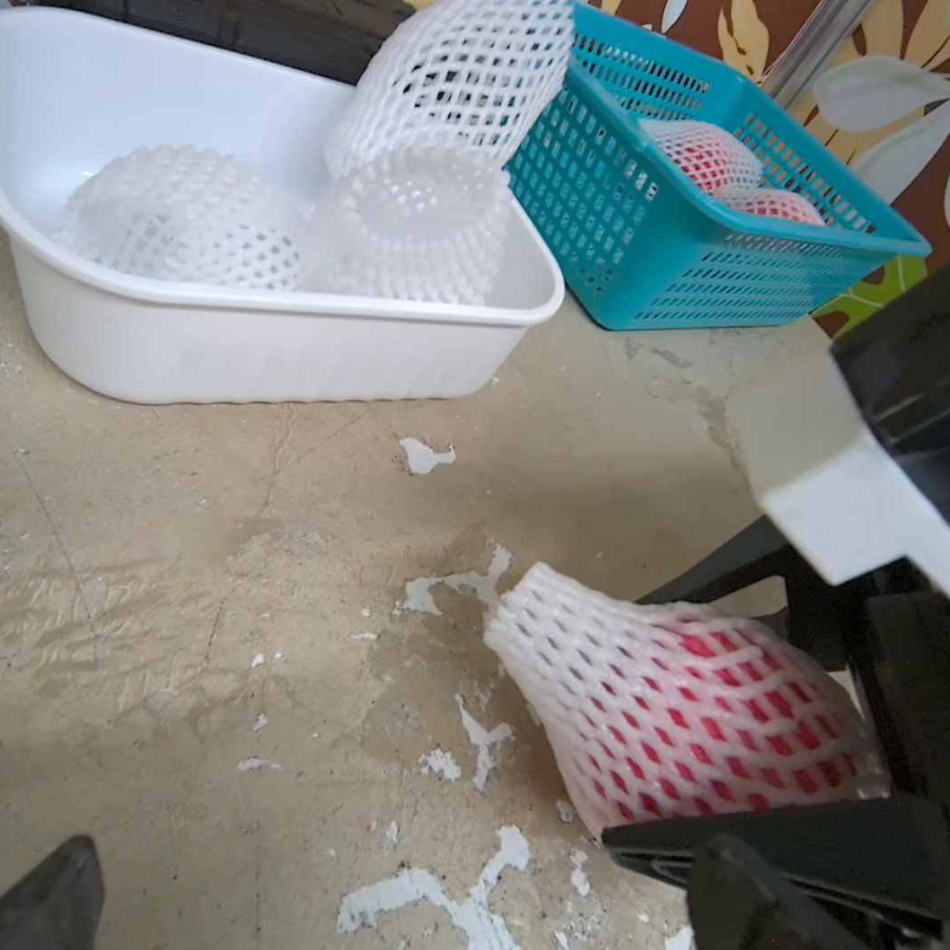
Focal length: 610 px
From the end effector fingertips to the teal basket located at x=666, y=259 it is 0.38 m.
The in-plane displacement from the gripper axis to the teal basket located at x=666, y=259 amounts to 0.16 m to the right and 0.06 m up.
